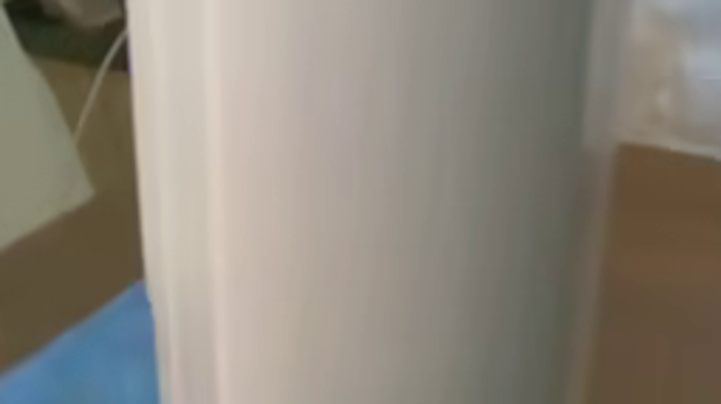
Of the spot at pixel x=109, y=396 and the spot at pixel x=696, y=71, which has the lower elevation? The spot at pixel x=109, y=396
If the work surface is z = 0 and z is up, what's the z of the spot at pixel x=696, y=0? 111 millimetres
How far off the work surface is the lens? 339 millimetres
